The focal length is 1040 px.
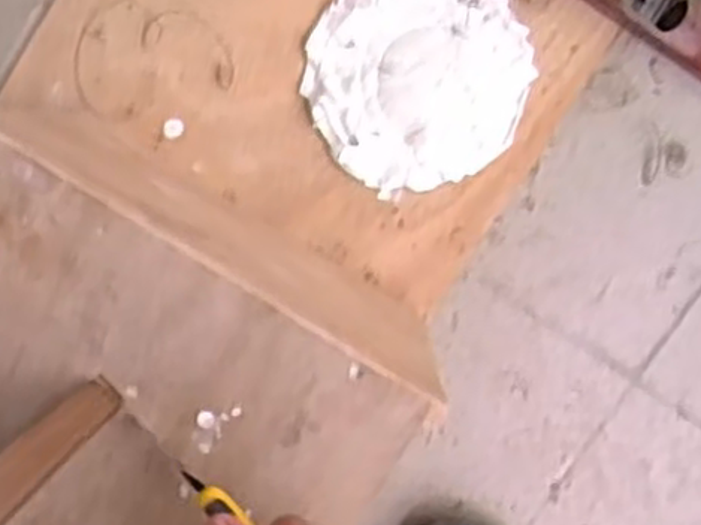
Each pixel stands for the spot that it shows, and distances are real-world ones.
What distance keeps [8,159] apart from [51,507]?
200 millimetres

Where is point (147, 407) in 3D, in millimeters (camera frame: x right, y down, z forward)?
(-115, 82, 581)

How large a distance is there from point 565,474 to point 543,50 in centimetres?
35.6

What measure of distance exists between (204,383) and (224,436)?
0.032 meters

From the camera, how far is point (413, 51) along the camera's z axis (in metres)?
0.849

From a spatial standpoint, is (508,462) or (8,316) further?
(508,462)

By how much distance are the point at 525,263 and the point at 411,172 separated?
12.3 cm

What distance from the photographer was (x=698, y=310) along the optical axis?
0.885 metres

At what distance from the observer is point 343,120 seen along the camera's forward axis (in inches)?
33.75

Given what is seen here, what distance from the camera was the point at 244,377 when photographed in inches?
22.89

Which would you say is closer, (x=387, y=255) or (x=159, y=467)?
(x=159, y=467)

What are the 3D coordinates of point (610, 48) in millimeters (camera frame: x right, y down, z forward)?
(210, -173, 865)

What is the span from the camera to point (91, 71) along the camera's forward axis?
0.864 metres

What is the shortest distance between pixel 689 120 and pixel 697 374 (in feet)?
0.688

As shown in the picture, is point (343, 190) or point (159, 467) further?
point (343, 190)

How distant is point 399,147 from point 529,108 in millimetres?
111

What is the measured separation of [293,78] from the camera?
86.1cm

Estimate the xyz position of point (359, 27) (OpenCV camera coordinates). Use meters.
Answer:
(0.007, -0.191, 0.849)

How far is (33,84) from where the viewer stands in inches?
34.04

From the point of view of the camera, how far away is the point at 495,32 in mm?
853

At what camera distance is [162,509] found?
0.583 metres
